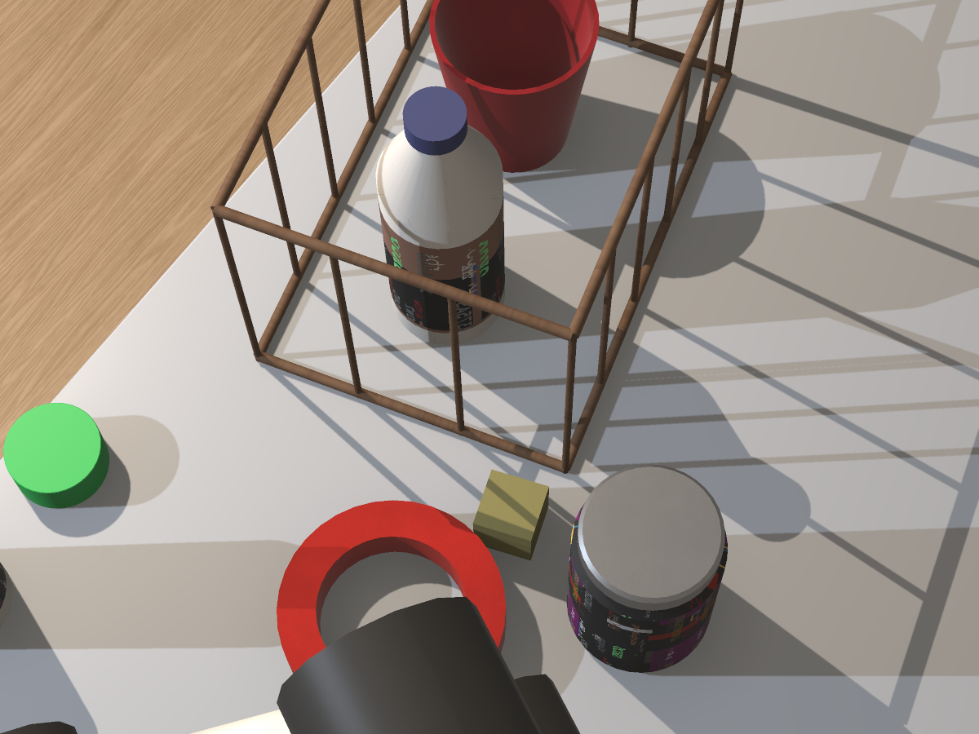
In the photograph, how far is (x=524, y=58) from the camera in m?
1.13

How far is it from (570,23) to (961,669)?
1.317 feet

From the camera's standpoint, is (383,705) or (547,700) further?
(547,700)

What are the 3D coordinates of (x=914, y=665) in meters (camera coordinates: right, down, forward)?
(0.216, 0.151, 1.007)

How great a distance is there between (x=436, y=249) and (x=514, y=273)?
0.416ft

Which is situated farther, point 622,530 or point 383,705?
point 622,530

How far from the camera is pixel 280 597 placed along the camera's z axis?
1.00 m

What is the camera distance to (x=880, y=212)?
1.11 metres

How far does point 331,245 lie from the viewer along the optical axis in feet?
3.01

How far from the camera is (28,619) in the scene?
1.02m

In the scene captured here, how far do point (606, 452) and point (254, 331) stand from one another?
7.79 inches

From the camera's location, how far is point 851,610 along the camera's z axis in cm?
102.0

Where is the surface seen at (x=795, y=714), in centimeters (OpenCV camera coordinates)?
(15.4, 17.5, 99.8)

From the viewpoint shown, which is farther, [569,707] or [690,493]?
[569,707]

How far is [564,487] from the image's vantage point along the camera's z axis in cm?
105.0

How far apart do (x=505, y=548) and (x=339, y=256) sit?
19.9cm

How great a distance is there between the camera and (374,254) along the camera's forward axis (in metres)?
1.11
